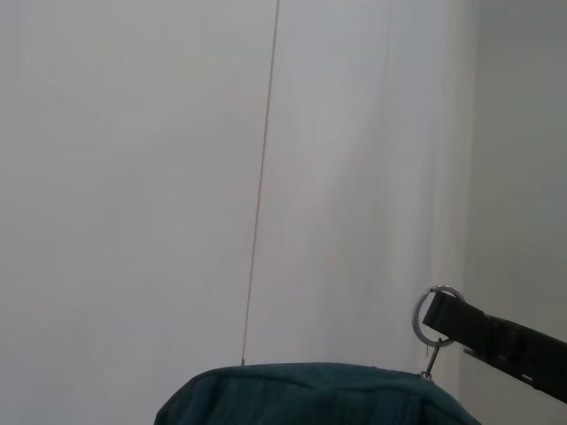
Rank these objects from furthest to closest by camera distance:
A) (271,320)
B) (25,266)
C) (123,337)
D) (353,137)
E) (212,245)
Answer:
(353,137)
(271,320)
(212,245)
(123,337)
(25,266)

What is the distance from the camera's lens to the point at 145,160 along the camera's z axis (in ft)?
1.543

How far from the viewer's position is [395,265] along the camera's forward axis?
101.3 cm

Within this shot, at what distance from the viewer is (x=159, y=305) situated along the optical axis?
0.489 metres

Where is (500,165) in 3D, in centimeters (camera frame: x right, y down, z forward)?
(62.0, -13.9, 151.0)

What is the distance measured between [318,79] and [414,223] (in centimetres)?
47.4

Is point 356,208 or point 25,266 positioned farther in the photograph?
point 356,208

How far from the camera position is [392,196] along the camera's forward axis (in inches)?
38.85

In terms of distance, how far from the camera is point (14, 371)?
372 mm

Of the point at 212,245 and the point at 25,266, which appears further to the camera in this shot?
the point at 212,245

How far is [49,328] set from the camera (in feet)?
1.292

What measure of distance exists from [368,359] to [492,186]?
815 millimetres

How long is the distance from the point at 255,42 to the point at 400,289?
60.8 centimetres

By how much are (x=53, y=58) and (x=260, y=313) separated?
357 mm

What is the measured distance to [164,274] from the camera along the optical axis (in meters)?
0.492

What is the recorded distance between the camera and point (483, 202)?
1517 mm

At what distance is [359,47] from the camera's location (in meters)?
0.850

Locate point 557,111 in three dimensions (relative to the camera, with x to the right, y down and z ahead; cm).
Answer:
(75.3, -28.0, 146.7)

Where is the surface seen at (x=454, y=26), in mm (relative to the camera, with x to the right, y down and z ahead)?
(434, -464, 1336)

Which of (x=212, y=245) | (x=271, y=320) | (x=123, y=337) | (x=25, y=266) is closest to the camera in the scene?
(x=25, y=266)

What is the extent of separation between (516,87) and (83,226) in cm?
142.1

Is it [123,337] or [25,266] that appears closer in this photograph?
[25,266]

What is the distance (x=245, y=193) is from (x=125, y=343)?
8.46 inches
